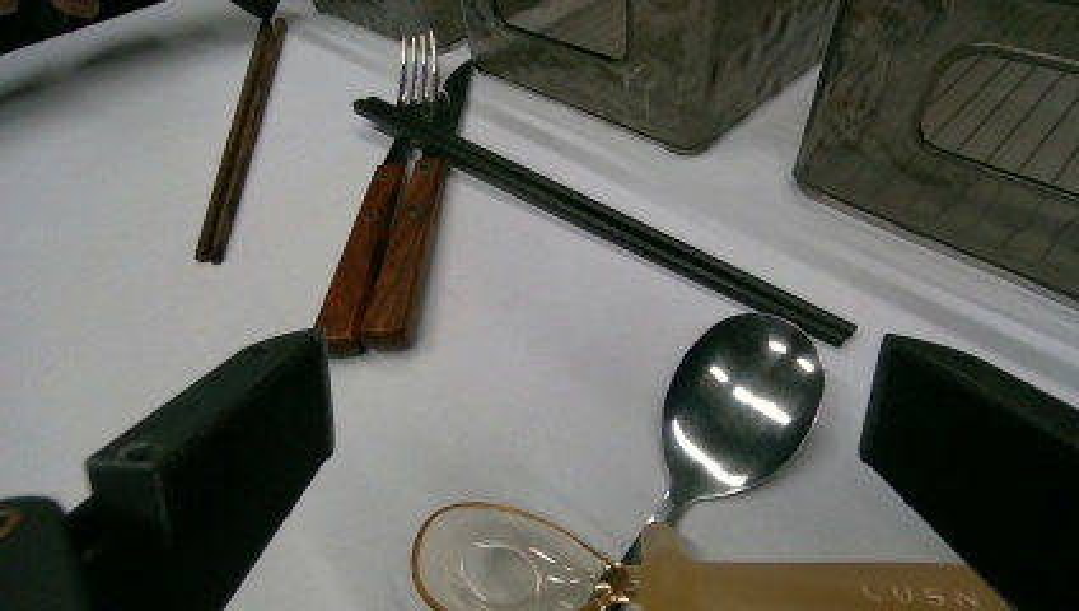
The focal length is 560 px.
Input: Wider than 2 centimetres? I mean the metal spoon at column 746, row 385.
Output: Yes
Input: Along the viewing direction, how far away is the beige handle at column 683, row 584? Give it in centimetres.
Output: 11.5
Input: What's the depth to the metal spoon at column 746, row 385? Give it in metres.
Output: 0.141
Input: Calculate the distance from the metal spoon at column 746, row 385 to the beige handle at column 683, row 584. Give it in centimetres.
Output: 5.2
